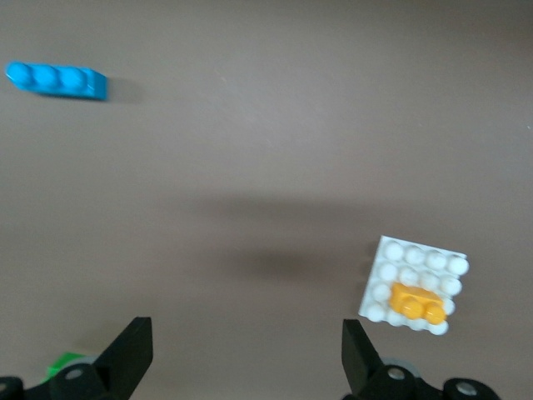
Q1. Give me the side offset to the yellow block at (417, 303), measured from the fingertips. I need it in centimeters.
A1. For the yellow block at (417, 303): 21.0 cm to the right.

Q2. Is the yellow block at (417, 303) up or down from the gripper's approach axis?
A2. To aim directly at the yellow block at (417, 303), the end effector must shift, in its own frame, down.

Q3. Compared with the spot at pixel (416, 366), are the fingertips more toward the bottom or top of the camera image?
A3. The fingertips are nearer the top of the camera image than the spot at pixel (416, 366).

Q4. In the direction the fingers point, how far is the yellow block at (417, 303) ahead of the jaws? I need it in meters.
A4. Still 0.260 m.

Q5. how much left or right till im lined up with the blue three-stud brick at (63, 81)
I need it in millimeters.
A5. For the blue three-stud brick at (63, 81): 236 mm to the left.

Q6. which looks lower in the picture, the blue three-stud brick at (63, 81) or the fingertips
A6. In the picture, the fingertips appear lower than the blue three-stud brick at (63, 81).

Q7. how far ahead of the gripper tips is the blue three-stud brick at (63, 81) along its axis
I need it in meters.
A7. About 0.235 m.

